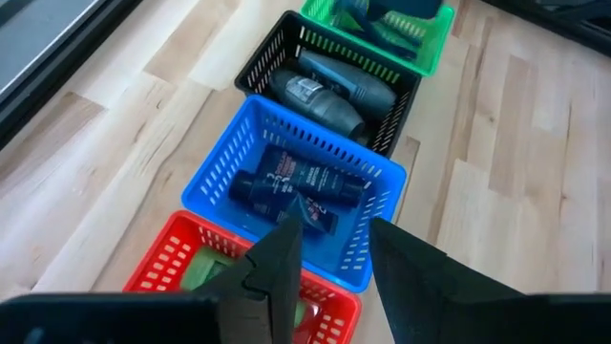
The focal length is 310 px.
Question: Report the distance the blue basket located at (220, 163) lies ahead of the fingertips along the gripper's heading.
Answer: ~0.148 m

Question: Sideways move to line up with the blue basket located at (220, 163), please.
Answer: left by 0.084 m

